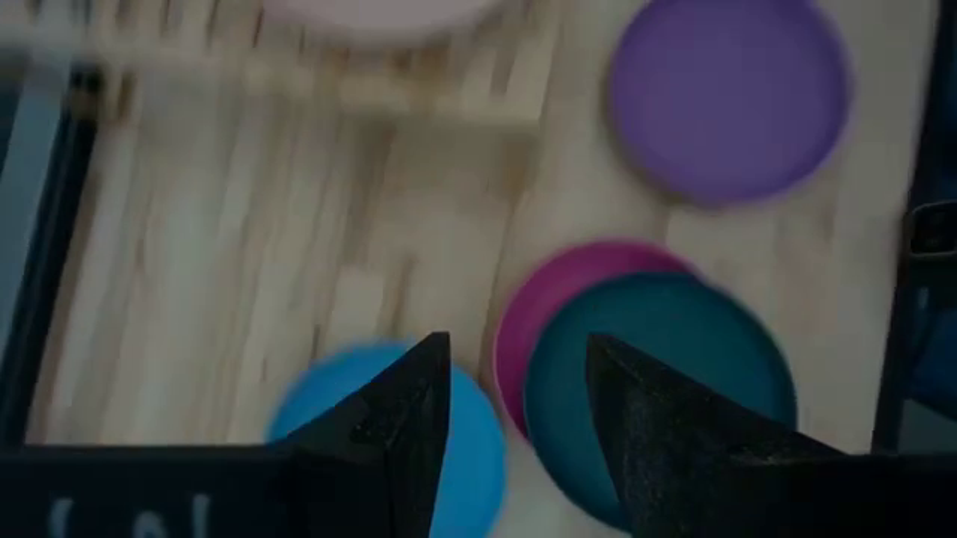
how far should the hand go to the side and up or down to be in front of the purple plate located at <728, 84>
Roughly is fine. right: 20cm and up: 7cm
Would you say the blue plate located at <655, 308> is less than 10cm from the gripper's fingertips? no
Which way should I jog the tool to line it up with the pink plate located at <583, 266>, left or right? right
Distance the end effector must still advance to come level with the pink plate located at <583, 266>? Roughly is fine. 29cm
how far is the purple plate located at <728, 84> in front of gripper along the direction its pointing
Roughly is fine. 35cm
